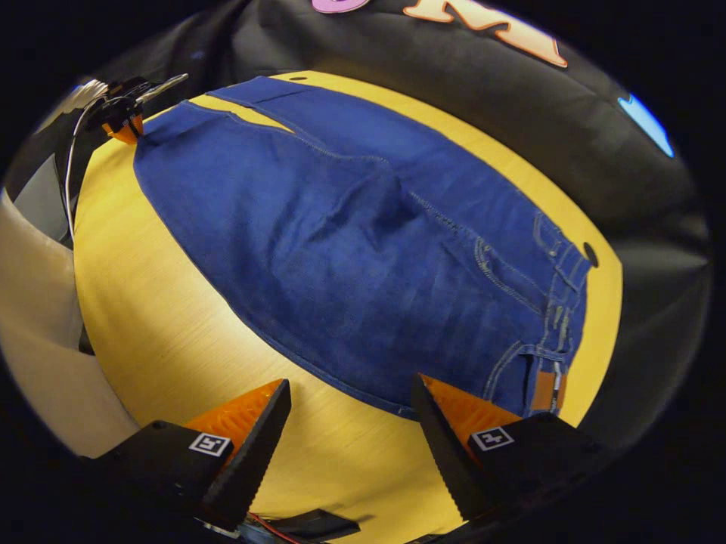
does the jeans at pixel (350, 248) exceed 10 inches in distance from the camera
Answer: no
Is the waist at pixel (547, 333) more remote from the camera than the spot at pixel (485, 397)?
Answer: yes
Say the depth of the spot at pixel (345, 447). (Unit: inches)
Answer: 5.5 inches
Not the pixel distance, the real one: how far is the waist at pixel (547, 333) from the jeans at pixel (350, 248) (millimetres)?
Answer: 217 millimetres
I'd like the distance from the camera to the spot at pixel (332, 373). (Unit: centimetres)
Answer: 16.1 centimetres
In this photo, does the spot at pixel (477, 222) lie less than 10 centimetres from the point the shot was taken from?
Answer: no
